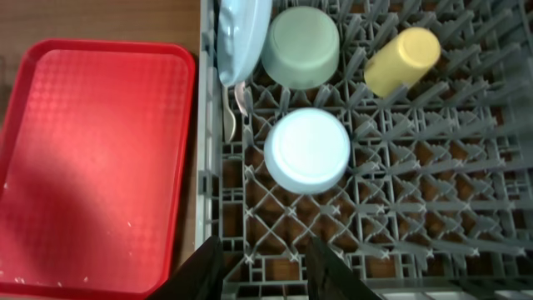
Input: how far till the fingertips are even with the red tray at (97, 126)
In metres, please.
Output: 0.345 metres.
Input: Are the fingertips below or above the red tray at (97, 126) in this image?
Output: Below.
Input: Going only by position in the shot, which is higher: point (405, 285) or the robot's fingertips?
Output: The robot's fingertips.
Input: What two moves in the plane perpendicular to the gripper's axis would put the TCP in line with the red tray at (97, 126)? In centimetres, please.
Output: 27.8 centimetres to the left, 7.8 centimetres down.
